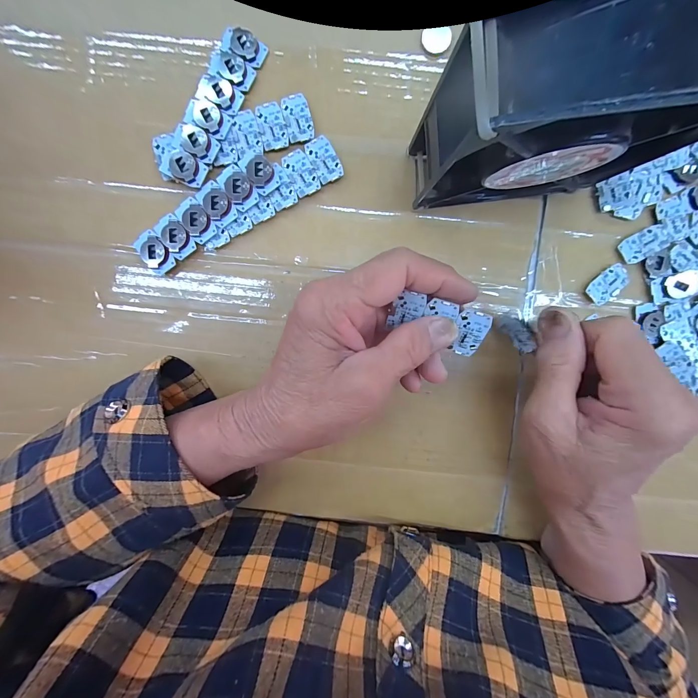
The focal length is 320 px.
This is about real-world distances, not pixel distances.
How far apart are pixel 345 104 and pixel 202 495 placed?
262mm

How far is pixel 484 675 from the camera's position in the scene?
0.544ft

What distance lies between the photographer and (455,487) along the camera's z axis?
0.794 ft

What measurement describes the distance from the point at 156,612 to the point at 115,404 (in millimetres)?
117

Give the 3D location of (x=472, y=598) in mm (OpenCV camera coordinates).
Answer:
(77, 156, 198)

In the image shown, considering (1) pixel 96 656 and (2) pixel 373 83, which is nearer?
(1) pixel 96 656

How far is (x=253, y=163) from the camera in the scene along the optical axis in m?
0.211

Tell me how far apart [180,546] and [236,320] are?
149 millimetres

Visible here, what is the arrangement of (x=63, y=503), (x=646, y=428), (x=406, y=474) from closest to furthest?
(x=646, y=428) → (x=63, y=503) → (x=406, y=474)

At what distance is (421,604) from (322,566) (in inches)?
2.51

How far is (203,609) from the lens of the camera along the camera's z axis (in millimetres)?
185

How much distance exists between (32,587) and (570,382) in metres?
0.320

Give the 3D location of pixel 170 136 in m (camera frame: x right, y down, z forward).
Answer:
(-0.120, -0.143, 0.215)

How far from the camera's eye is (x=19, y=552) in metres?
0.171

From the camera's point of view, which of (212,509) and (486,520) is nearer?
(212,509)

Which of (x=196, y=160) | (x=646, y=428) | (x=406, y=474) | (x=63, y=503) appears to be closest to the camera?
(x=646, y=428)

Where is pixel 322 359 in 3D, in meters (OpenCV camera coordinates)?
(-0.012, 0.005, 0.147)

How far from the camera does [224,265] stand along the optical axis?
228 mm

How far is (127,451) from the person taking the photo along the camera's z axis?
0.550 feet

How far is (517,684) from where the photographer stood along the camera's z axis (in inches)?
6.53

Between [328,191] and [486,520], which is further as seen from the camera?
[486,520]

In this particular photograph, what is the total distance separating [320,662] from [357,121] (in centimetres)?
32.0

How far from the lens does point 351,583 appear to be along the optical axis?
0.603 feet
